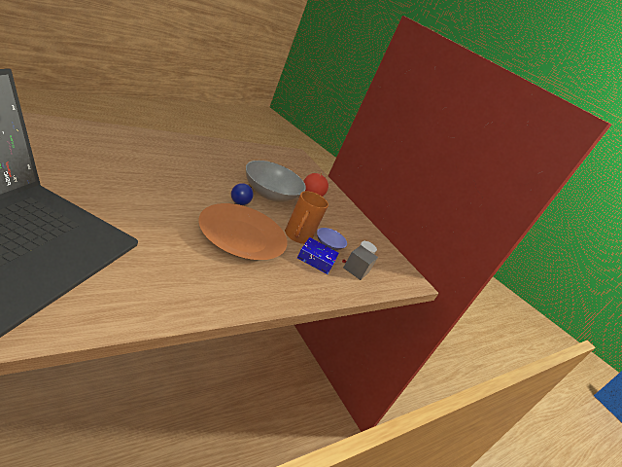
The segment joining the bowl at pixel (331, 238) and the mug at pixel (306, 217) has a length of 162 millimeters.
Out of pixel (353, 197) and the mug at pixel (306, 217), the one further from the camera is pixel (353, 197).
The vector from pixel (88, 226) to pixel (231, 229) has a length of 305 millimeters.
